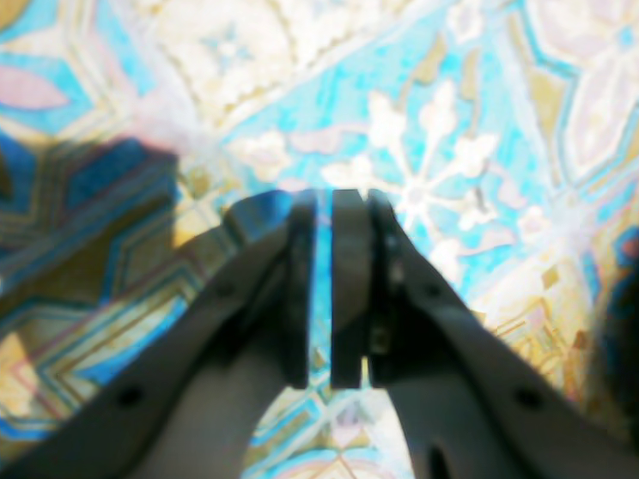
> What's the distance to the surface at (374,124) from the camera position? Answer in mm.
The surface at (374,124) sits about 134 mm away.
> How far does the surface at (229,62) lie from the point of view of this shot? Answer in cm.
Around 12 cm.
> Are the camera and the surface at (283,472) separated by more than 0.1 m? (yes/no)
yes
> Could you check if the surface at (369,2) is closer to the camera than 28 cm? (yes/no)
yes
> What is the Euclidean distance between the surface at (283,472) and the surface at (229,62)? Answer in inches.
My estimate is 5 in.
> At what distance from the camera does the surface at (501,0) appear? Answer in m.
The camera is 0.14 m from the surface at (501,0).
